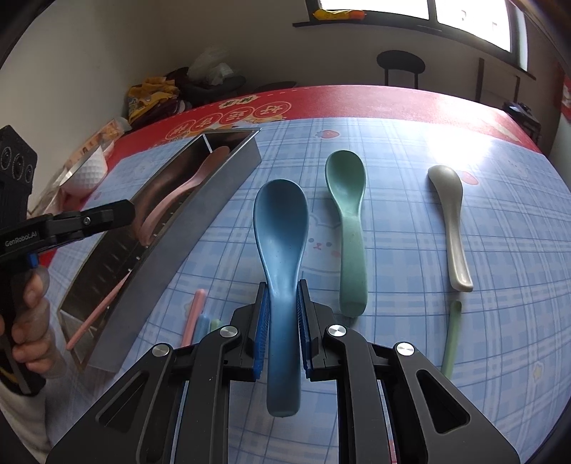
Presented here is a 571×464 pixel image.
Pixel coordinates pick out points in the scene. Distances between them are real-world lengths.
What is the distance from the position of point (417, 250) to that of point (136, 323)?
0.23 meters

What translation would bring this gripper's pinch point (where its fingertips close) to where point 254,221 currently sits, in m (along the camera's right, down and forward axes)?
(-0.019, -0.047, 0.014)

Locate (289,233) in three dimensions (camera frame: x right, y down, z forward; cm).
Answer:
(0.5, -0.3, 13.8)

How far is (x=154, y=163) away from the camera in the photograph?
33.2cm

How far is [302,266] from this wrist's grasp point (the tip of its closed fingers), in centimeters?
3.4

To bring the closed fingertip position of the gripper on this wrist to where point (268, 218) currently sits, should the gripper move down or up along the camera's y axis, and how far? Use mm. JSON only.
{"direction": "up", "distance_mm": 48}

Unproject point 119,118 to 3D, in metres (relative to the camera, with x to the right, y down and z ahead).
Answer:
(-0.652, -0.479, 0.612)

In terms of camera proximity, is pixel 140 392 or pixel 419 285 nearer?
pixel 140 392

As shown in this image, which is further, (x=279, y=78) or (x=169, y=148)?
(x=279, y=78)

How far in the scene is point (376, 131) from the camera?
0.813 feet

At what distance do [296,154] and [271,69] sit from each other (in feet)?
3.47

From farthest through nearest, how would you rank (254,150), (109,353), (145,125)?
1. (145,125)
2. (254,150)
3. (109,353)

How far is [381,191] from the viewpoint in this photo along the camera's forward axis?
0.600ft

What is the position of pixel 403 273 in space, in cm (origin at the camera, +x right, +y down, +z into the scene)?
(8.4, 2.5, 13.4)

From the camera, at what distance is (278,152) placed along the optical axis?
254 mm

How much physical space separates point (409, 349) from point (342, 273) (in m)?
0.07

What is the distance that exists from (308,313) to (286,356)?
0.03 meters

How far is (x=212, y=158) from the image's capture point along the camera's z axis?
0.24 meters

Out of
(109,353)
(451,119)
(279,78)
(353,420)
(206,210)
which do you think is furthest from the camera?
(279,78)

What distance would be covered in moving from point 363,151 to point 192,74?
3.477ft

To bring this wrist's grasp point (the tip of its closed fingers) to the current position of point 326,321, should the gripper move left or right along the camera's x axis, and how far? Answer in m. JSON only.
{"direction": "right", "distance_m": 0.017}

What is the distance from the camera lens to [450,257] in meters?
0.12

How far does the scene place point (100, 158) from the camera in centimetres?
36.7

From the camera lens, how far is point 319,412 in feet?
0.31

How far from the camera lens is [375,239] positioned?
6.13 inches

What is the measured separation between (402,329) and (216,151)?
0.854 feet

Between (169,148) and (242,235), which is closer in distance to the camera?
(242,235)
